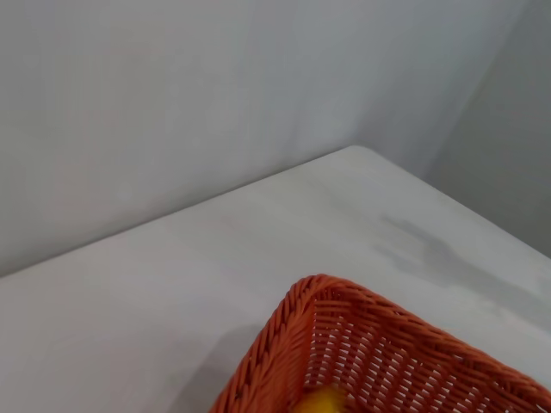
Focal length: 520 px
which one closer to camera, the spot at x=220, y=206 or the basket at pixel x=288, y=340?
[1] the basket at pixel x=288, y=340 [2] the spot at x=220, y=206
1
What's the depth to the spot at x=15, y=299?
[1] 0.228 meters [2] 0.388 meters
2
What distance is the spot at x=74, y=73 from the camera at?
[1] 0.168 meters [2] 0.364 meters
2
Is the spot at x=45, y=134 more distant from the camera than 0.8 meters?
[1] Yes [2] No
2
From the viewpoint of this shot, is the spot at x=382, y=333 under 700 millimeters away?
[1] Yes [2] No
1
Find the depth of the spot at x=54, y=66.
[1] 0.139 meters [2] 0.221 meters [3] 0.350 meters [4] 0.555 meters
3
